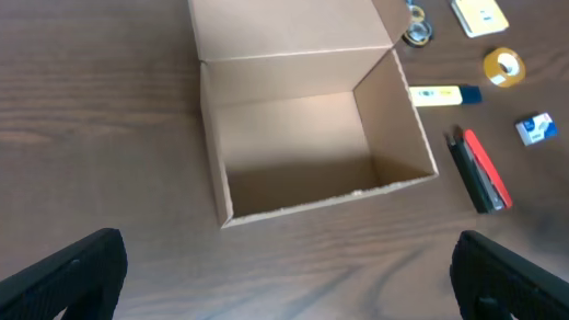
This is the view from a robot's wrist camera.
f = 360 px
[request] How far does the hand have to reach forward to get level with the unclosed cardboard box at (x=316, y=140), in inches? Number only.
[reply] 11.4
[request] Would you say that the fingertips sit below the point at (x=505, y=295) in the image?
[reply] No
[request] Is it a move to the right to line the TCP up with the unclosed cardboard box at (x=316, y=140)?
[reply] Yes
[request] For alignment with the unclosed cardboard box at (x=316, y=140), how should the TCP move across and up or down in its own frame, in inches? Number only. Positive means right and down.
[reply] 1.4, 5.0
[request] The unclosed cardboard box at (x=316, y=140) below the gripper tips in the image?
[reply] No
